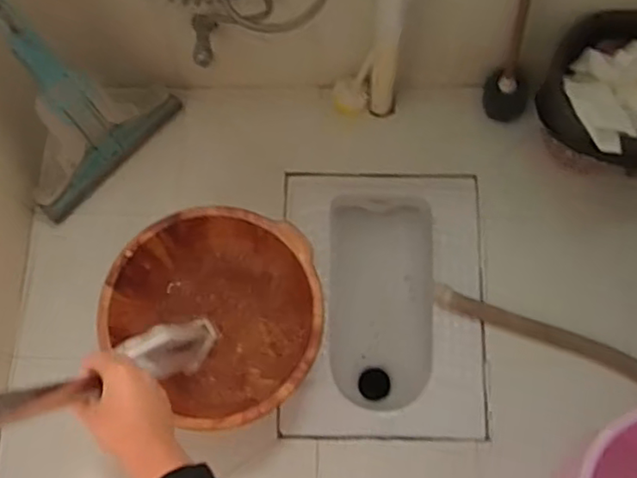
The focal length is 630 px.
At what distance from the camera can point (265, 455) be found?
1.24 metres

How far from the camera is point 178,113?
143.3 centimetres

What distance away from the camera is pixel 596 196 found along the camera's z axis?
1391 millimetres

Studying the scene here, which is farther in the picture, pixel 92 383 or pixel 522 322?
pixel 522 322

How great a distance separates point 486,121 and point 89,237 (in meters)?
0.93

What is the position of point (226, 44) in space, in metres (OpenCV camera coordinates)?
(-0.201, -0.427, 1.387)

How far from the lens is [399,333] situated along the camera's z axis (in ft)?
4.68

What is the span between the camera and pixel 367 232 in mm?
1428

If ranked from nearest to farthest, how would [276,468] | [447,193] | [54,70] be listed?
[54,70] < [276,468] < [447,193]

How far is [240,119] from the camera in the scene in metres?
1.48

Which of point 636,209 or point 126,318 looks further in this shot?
point 636,209

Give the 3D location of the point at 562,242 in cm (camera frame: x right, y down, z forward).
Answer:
(55.7, 0.7, 144.3)

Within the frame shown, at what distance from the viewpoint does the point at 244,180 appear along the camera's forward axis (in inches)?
60.64

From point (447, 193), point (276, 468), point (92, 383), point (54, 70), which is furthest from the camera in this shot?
point (447, 193)

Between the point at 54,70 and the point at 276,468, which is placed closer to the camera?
the point at 54,70

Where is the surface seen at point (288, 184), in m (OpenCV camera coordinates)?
(-0.065, -0.120, 1.394)

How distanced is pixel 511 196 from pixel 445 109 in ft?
0.82

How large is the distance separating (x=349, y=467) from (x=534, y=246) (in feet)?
2.14

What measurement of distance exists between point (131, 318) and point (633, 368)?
0.94 meters

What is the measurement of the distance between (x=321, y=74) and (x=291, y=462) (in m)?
0.82

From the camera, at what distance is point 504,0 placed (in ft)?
4.00

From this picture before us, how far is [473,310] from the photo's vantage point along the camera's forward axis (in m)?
1.29

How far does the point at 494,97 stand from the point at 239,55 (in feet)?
1.86
